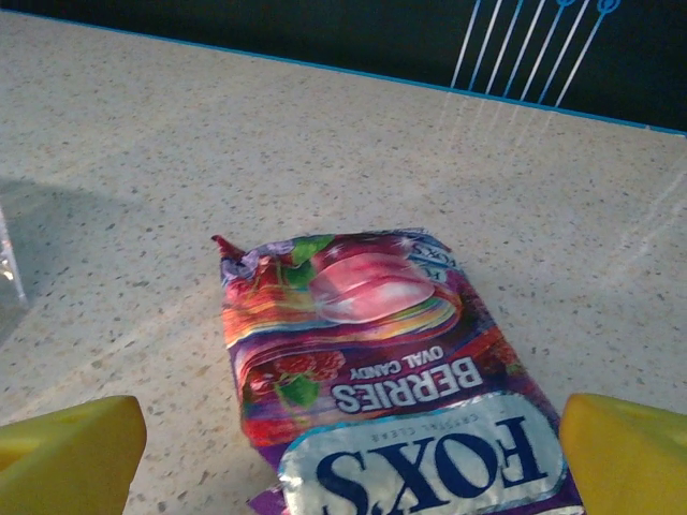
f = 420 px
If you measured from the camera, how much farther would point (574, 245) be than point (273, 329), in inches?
The gap is 4.3 inches.
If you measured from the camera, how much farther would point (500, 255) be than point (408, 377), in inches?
The gap is 3.9 inches.
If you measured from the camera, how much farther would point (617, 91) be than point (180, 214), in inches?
The gap is 6.2 inches.
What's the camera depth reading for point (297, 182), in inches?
About 10.8 inches from the camera.
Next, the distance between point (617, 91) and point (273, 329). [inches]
That's roughly 16.5 inches.
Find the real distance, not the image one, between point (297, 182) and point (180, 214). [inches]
They're about 3.0 inches apart.
